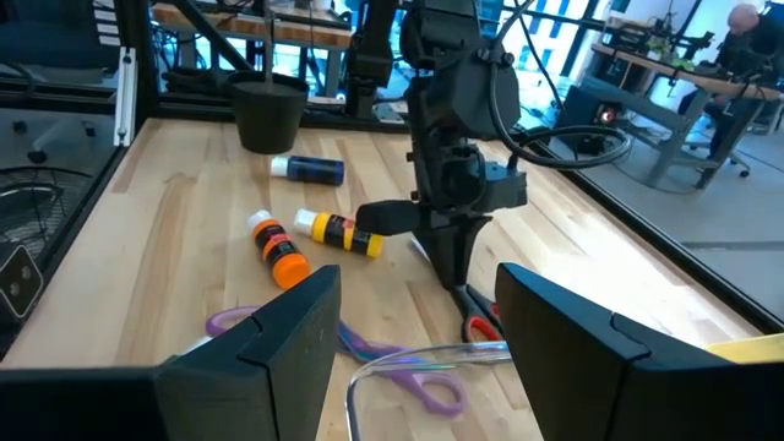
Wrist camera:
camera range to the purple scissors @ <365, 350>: 13.3 inches
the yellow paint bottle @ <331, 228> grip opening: 1.3 inches
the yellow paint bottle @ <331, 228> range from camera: 17.0 inches
